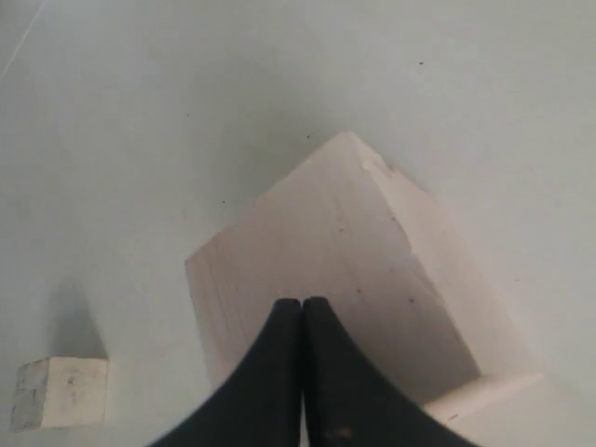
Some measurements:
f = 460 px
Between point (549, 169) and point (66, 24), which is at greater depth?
Point (66, 24).
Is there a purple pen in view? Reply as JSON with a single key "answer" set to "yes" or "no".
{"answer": "no"}
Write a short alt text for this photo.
A dark gripper above a pale surface with a big beige box-like object and a little pale block.
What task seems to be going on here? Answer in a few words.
Probably picking up or moving blocks
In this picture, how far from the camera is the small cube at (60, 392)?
28.5 cm.
